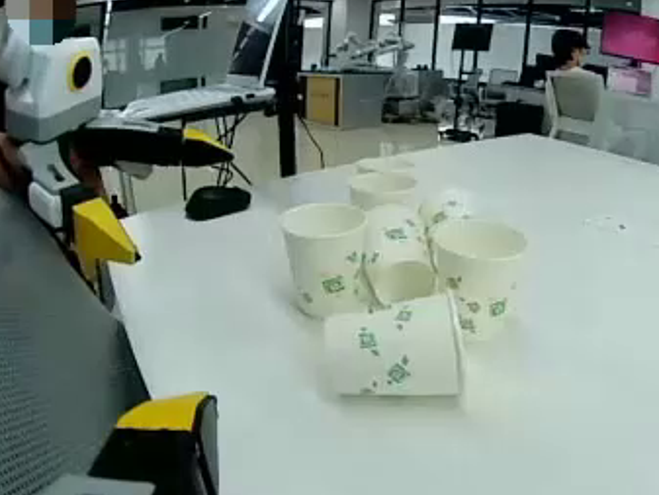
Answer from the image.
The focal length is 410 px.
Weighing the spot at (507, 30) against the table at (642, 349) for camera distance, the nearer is the table at (642, 349).
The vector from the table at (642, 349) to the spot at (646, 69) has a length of 317.6cm.
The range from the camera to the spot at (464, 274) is 28.0cm.
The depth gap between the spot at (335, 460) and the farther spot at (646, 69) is 198.0cm.
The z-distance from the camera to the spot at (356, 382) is 24.8cm.
